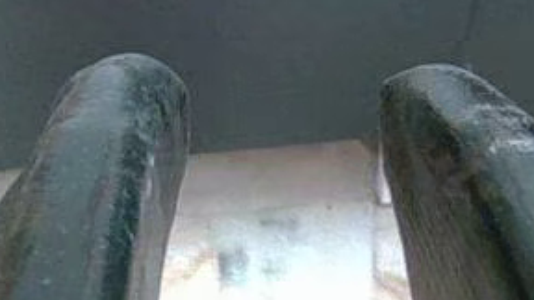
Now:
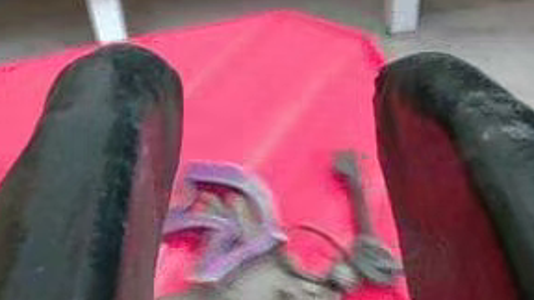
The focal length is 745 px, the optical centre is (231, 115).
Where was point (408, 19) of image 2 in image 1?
hidden
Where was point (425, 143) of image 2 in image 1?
on the gripper
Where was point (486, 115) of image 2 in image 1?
on the gripper
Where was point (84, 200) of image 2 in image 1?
on the gripper
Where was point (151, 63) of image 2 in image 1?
on the gripper
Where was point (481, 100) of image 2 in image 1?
on the gripper
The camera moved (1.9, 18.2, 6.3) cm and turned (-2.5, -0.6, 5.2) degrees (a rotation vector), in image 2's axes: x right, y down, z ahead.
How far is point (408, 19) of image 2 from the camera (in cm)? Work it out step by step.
In image 1: hidden, so can't triangulate
Depth: about 105.9 cm
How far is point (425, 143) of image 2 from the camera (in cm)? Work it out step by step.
In image 1: it moves with the camera, so can't triangulate
Depth: about 8.0 cm
